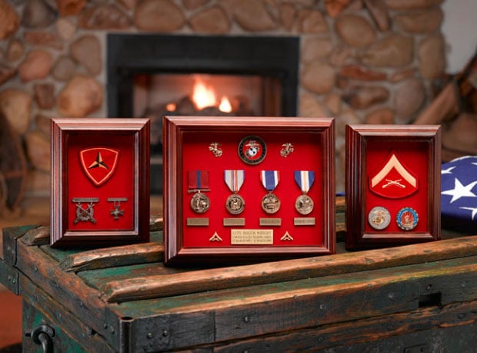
Q: check: width of the large shadow box at x=248, y=189 < 0.75 ft?
A: No
Q: What's the depth to the large shadow box at x=248, y=189, in feet?
A: 6.5
